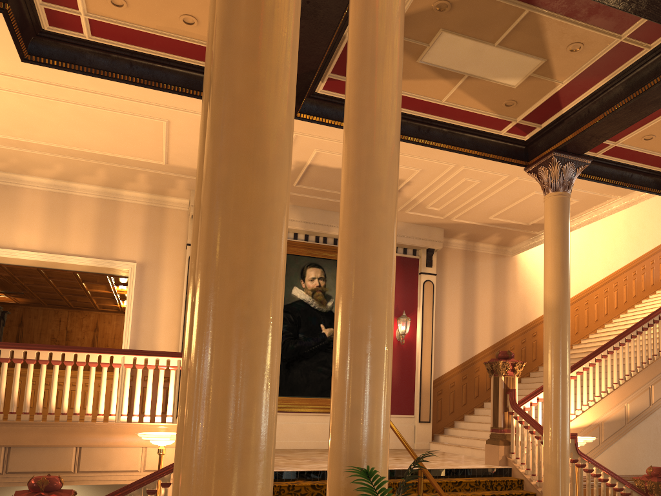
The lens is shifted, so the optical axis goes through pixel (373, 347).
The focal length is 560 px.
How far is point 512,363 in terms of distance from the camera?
8.70m

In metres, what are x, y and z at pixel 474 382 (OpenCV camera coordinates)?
(2.32, 0.78, 12.94)

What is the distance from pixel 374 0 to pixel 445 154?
5.57 metres

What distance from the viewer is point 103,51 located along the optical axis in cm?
613

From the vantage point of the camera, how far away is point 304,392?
11.2 meters

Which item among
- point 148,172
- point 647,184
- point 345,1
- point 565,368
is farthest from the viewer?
point 148,172

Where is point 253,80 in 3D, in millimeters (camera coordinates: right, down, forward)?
(-486, -1040, 2181)

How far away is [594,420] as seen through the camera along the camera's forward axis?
928cm

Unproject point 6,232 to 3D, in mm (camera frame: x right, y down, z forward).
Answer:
(-6492, -2023, 9859)

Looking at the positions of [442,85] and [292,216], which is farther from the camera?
[292,216]

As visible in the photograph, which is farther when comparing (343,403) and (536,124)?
(536,124)

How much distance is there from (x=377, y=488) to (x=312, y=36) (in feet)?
15.6

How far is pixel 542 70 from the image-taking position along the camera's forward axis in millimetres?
6383

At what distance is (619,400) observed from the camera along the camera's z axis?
951 cm

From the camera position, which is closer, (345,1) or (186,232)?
(345,1)

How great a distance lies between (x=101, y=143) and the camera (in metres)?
8.67

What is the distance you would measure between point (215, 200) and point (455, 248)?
11350 mm

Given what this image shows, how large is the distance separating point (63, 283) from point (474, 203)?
860 centimetres

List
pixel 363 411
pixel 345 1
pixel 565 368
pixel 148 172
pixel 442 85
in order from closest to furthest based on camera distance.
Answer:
1. pixel 363 411
2. pixel 345 1
3. pixel 442 85
4. pixel 565 368
5. pixel 148 172

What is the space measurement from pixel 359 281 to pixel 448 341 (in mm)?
9785

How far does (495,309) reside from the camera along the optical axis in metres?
13.3

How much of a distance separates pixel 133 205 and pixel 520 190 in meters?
7.23

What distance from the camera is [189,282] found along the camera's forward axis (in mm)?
2956
